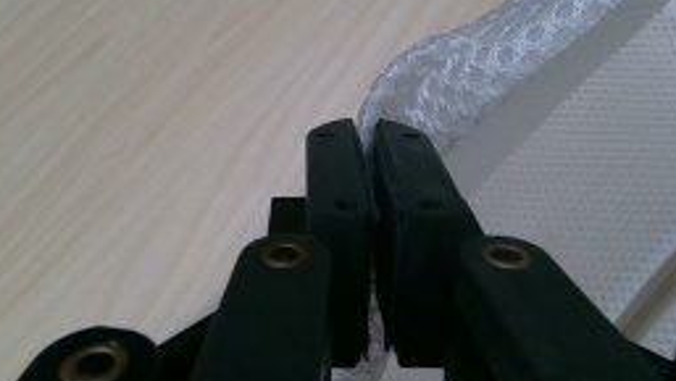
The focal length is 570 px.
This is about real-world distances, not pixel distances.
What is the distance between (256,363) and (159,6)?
30.9 centimetres

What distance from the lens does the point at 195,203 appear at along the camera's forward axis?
282mm

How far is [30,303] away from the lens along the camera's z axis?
281mm

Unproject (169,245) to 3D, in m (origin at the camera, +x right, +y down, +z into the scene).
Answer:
(-0.082, 0.027, 0.278)

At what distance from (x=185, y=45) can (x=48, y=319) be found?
0.519ft

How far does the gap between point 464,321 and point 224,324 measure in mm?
31

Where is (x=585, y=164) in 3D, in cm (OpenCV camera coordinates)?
(11.0, -1.2, 25.6)

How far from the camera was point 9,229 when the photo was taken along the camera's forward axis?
295mm

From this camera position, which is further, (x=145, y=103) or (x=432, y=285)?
(x=145, y=103)

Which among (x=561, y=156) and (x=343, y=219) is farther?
(x=561, y=156)

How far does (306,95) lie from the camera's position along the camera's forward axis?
0.290 meters

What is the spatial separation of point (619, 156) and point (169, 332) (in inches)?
8.60

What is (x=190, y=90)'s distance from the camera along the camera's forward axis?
11.93 inches

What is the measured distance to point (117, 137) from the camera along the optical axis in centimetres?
30.1

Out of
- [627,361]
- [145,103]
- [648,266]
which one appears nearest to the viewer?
[627,361]

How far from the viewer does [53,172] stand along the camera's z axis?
0.302 m

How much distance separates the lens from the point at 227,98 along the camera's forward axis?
0.298m

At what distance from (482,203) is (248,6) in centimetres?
16.7

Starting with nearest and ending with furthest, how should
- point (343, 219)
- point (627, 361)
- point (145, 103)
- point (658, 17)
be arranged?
point (627, 361) < point (343, 219) < point (658, 17) < point (145, 103)

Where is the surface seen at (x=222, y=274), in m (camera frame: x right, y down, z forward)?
(-0.055, 0.039, 0.269)

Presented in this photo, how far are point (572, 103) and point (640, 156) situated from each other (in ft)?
0.122

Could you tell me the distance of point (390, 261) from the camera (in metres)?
0.084

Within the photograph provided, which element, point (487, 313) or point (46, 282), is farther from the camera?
point (46, 282)
